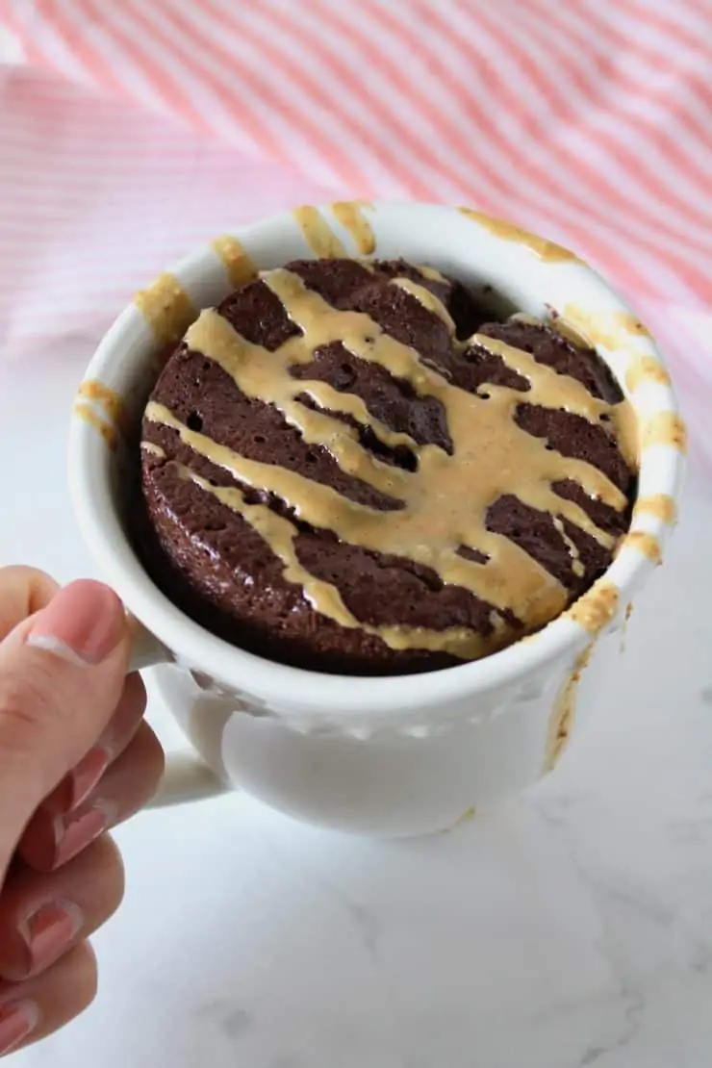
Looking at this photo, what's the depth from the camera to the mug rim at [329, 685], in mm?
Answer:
293
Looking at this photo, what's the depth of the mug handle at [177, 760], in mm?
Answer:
353
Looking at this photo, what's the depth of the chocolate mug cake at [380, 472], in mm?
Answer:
317
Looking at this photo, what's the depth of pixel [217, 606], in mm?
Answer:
307
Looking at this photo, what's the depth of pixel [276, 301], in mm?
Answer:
337
